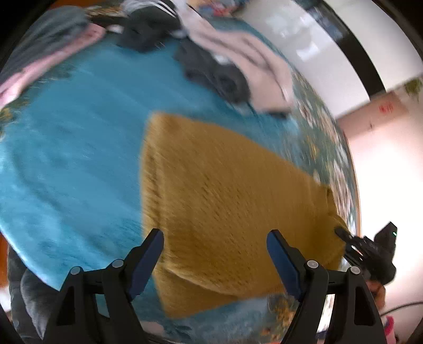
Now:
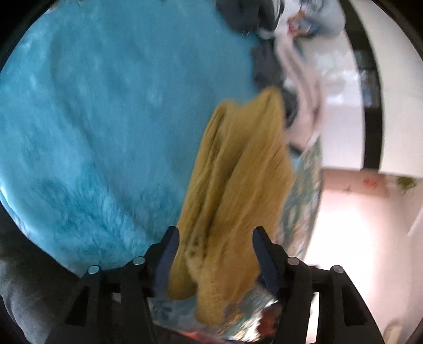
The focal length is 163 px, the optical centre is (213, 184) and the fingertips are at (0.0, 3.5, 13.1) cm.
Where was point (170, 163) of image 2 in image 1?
[120, 197]
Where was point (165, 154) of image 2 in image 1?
[112, 191]
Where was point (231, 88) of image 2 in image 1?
[164, 100]
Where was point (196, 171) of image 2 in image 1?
[143, 191]
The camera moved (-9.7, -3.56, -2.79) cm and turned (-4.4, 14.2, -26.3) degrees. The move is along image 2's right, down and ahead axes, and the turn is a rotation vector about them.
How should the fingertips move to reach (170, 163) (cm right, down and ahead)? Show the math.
In image 1: (120, 197)
Lens distortion: too large to triangulate
Depth by eye ≈ 16.5 cm
Right of the camera ≈ -4.5 cm
Down from the camera ≈ -2.2 cm
Offset = (right, down, depth) − fingertips = (-4.5, -2.2, 16.5) − (0.0, 3.5, 13.1) = (-4.5, -5.7, 3.4) cm
If I closed now, would that point be between the fingertips? no
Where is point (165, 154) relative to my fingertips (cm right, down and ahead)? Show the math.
In image 1: (112, 191)
Lens distortion: too large to triangulate
Depth by eye ≈ 15.8 cm
Right of the camera ≈ -4.9 cm
Down from the camera ≈ -3.1 cm
Offset = (right, down, depth) − fingertips = (-4.9, -3.1, 15.8) − (0.0, 3.5, 13.1) = (-4.9, -6.6, 2.7) cm
If I closed now, would that point be between the fingertips? no
